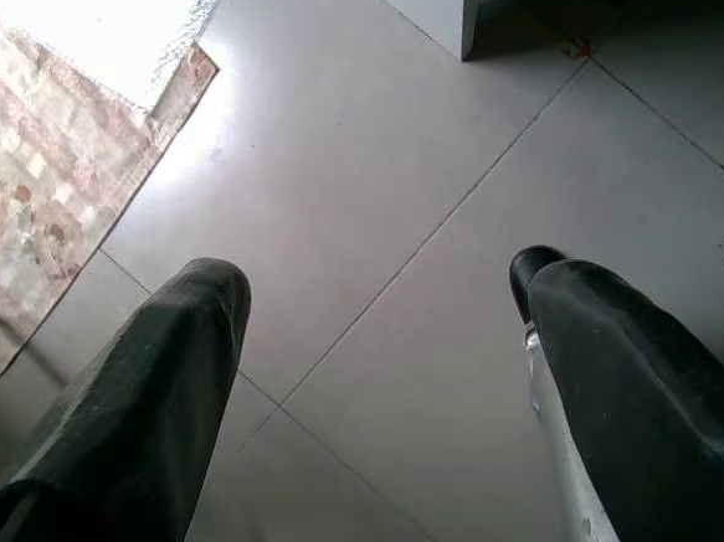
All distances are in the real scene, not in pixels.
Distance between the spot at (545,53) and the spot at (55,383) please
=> 32.6 inches
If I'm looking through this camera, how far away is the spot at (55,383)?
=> 30.8 inches
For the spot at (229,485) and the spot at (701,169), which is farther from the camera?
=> the spot at (229,485)
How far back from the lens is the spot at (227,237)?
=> 26.2 inches
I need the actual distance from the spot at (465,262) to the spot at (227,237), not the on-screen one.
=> 12.1 inches
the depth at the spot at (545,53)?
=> 21.6 inches
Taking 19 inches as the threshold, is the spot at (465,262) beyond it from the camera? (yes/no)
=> yes
